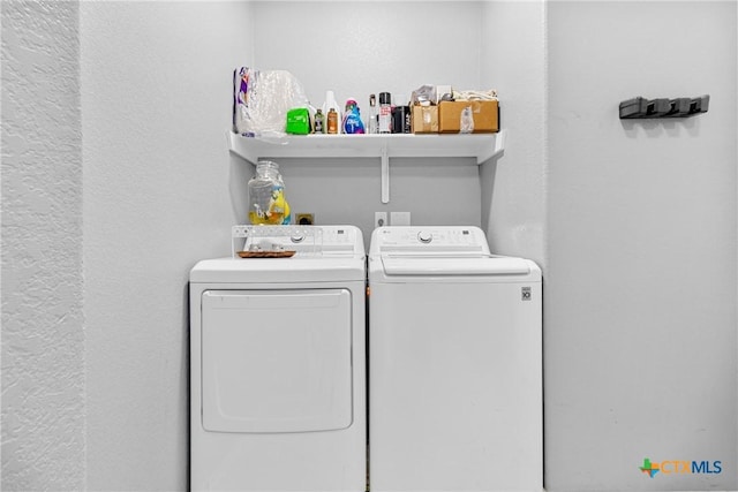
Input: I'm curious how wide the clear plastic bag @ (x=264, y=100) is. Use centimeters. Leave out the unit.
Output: 34.2
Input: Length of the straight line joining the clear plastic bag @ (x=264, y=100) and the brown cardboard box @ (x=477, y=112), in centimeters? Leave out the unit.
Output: 96.5
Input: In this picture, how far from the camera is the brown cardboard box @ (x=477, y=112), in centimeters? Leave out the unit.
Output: 225.5
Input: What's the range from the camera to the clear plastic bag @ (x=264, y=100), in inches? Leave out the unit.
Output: 91.6
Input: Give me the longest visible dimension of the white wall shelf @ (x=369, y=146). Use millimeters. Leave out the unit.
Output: 1321
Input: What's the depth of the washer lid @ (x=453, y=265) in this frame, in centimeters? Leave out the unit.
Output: 185.7
